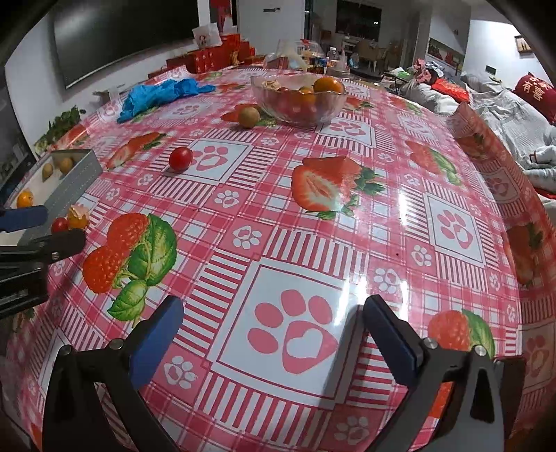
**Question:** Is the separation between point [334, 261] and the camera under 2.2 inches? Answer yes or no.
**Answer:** no

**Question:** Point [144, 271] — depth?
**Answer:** 4.9 inches

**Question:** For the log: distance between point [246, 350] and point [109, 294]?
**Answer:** 4.0 inches

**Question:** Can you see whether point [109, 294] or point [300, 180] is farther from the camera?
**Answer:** point [300, 180]

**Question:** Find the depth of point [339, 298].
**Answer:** 4.5 inches

